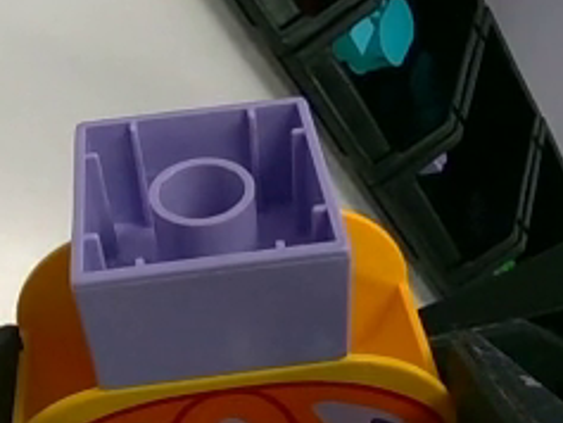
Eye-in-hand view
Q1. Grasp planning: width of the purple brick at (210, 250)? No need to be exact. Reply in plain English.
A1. The estimated width of the purple brick at (210, 250) is 3 centimetres.

